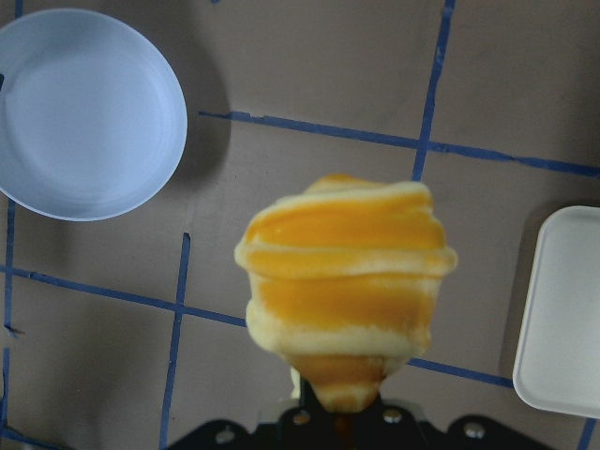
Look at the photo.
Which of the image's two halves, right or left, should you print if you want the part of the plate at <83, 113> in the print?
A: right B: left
B: left

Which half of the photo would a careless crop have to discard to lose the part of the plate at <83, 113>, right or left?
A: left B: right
A: left

